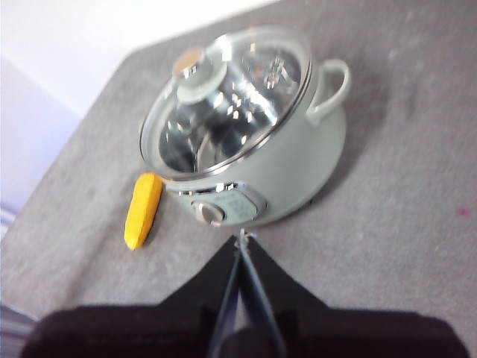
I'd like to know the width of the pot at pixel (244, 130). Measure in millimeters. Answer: around 251 millimeters
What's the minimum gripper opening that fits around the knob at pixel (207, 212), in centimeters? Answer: around 3.8 centimeters
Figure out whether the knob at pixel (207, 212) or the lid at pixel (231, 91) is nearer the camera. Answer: the knob
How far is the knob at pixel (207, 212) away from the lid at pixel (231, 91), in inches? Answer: around 7.8 inches
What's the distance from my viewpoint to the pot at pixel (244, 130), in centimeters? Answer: around 51.2 centimeters
